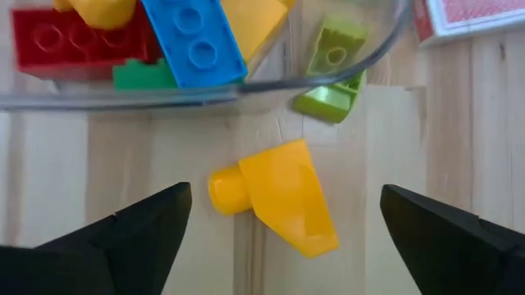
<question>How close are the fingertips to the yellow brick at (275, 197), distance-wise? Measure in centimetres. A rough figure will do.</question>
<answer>3 centimetres</answer>
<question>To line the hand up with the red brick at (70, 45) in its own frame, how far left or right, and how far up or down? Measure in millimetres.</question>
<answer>111 millimetres to the left; 58 millimetres up</answer>
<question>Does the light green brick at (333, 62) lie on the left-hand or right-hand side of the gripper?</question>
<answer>right</answer>
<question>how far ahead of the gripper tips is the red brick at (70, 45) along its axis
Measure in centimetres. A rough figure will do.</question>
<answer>5 centimetres</answer>
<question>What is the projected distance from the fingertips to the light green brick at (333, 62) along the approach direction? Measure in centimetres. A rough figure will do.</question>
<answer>7 centimetres</answer>
